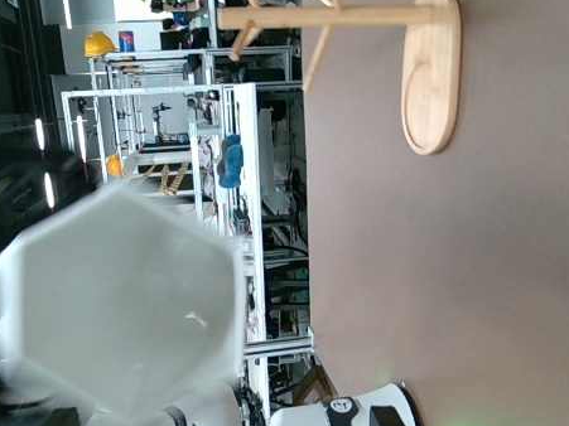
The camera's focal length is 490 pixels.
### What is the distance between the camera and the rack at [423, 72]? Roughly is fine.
72 centimeters.

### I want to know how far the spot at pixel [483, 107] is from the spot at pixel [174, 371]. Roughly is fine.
Around 56 centimeters.

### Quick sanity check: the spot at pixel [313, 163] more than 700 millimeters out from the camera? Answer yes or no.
yes

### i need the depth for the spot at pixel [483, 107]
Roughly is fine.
61 centimeters, roughly.

